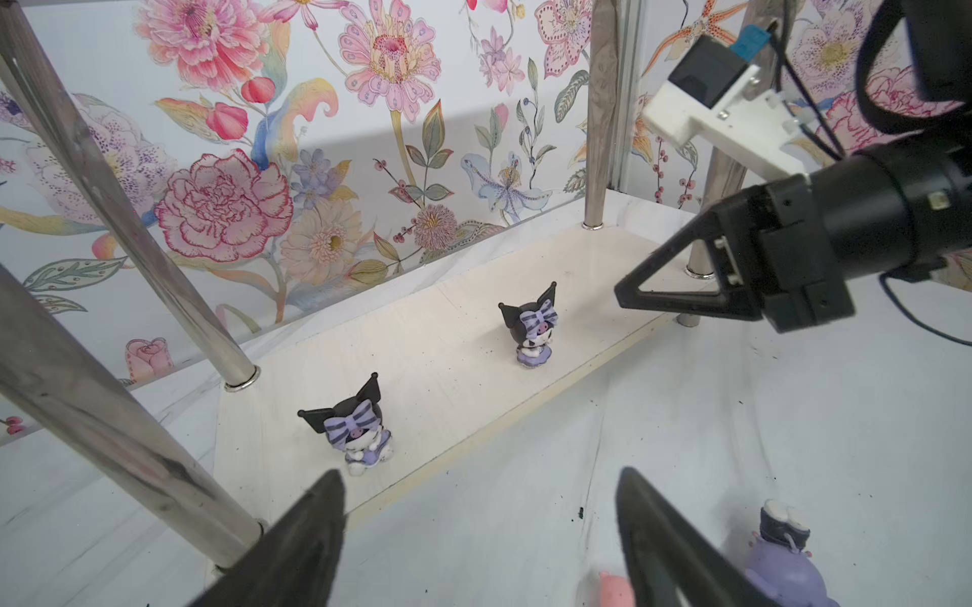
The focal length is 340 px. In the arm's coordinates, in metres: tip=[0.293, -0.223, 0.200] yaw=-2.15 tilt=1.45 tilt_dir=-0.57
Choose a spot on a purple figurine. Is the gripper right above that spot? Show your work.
Purple figurine: pixel (781, 572)
Going straight down, the gripper lands: below the picture
Gap right in the picture ≈ 0.165 m
Gap up in the picture ≈ 0.031 m
Picture right, in the arm's axes = (cos(yaw), sin(yaw)) = (cos(-2.15), sin(-2.15)) = (-0.547, -0.837)
Picture up, in the arm's axes = (-sin(yaw), cos(yaw)) = (0.837, -0.547)
Move = gap right × picture right + gap up × picture up = 0.165 × (-0.547, -0.837) + 0.031 × (0.837, -0.547) = (-0.064, -0.155) m
Goal = tip + move = (0.293, -0.223) + (-0.064, -0.155) = (0.229, -0.378) m
Length of the move = √((-0.064)² + (-0.155)²) = 0.168 m
Lined up (within 0.02 m)? 0.168 ≥ 0.02, so no
